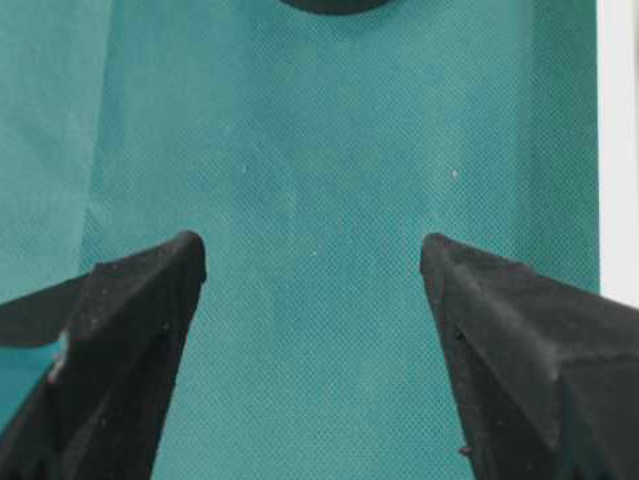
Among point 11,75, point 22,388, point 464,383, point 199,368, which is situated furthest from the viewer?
point 11,75

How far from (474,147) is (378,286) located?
0.057 m

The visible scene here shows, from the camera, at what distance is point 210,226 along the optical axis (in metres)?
0.279

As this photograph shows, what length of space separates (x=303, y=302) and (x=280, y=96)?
0.070 m

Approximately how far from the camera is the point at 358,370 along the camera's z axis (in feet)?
0.876

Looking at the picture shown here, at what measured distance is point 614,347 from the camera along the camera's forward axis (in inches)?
3.70

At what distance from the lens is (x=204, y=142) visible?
0.938ft

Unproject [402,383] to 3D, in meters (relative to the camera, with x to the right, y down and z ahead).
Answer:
(0.025, 0.044, 0.266)

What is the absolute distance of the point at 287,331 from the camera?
27.0cm

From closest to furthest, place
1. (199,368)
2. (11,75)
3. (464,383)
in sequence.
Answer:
(464,383) < (199,368) < (11,75)

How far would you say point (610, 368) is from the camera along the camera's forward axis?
88mm

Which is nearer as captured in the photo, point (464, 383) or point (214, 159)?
point (464, 383)

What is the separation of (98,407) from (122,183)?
187mm

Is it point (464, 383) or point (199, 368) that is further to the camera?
point (199, 368)

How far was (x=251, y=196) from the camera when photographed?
0.281 meters

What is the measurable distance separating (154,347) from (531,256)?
0.572 ft

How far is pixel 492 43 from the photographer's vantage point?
0.970 ft

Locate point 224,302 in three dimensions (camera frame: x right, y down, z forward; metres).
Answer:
(-0.030, 0.019, 0.272)

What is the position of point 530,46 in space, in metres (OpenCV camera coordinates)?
(0.072, -0.067, 0.295)

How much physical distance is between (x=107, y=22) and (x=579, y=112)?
0.163 meters

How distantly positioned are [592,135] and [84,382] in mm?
230

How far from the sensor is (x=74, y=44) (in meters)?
0.295

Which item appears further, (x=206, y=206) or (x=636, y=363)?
(x=206, y=206)
